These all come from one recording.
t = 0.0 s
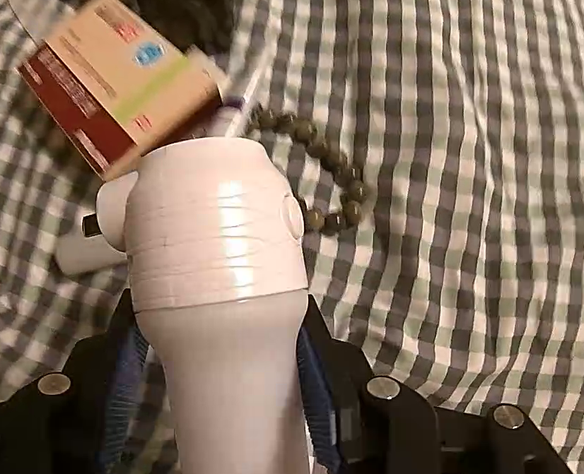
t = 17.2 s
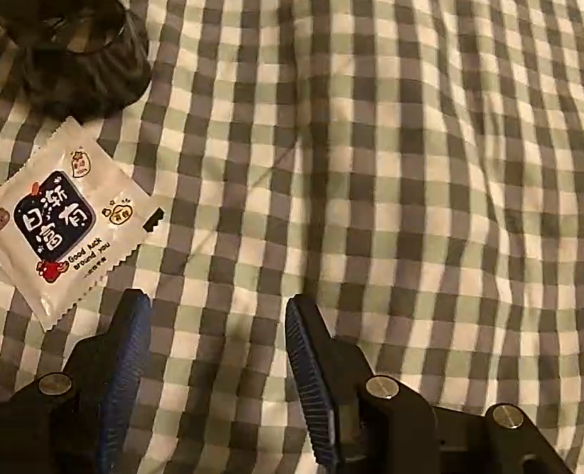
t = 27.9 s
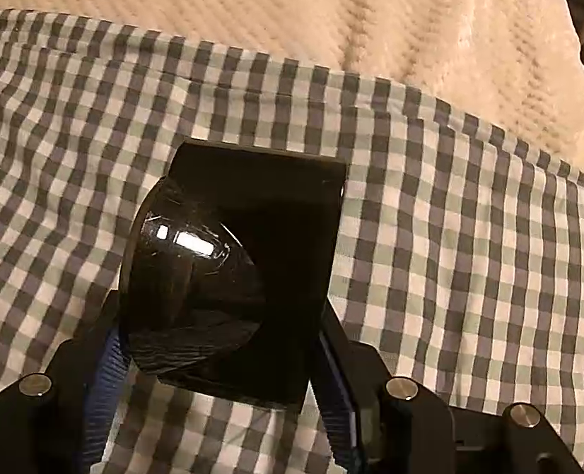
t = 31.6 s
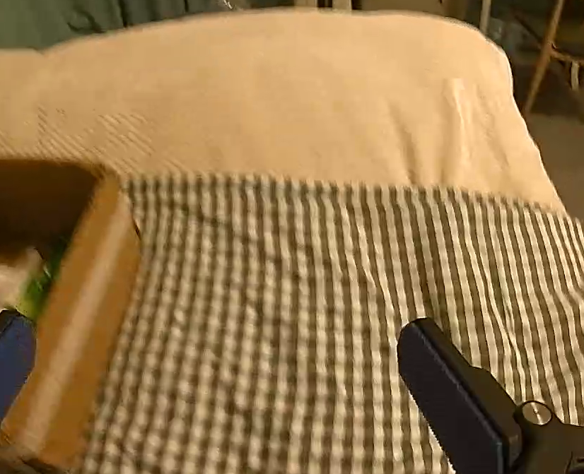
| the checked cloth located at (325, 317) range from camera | 403 mm |
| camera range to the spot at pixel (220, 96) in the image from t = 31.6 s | 559 mm |
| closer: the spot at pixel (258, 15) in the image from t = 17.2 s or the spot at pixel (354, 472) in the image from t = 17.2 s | the spot at pixel (354, 472) in the image from t = 17.2 s |
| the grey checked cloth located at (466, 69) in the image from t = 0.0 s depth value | 229 mm |
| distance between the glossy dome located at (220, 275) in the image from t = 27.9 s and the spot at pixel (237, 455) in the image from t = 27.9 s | 85 mm |
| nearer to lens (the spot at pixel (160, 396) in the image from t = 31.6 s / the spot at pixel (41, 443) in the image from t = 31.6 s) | the spot at pixel (41, 443) in the image from t = 31.6 s |
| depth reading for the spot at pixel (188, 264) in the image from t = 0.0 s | 84 mm |
